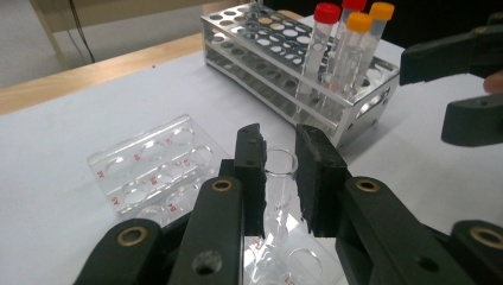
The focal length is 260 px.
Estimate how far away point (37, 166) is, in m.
0.251
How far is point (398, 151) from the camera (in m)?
0.290
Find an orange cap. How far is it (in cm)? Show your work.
Position in the image: (358, 23)
Opposite edges: (346, 21), (371, 21)
Apparent size = 371 − 346 = 25 px
True size ≈ 2.1 cm
Depth = focal length × true size / apparent size = 260 × 2.1 / 25 = 21.8 cm
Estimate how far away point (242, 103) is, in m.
0.335
